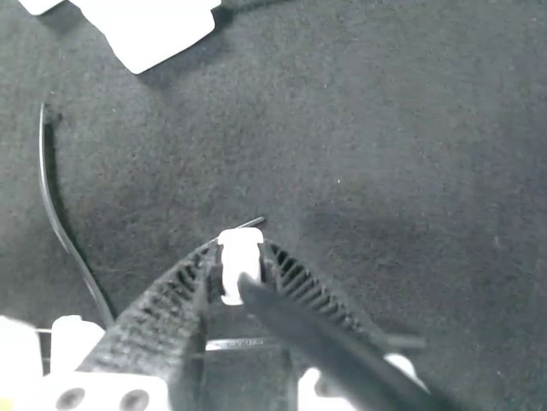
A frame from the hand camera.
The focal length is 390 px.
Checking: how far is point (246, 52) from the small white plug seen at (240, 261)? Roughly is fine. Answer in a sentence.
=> They're about 12 centimeters apart.
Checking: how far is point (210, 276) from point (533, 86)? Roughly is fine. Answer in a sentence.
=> They're about 18 centimeters apart.
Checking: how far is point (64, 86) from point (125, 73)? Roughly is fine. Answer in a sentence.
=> They're about 3 centimeters apart.
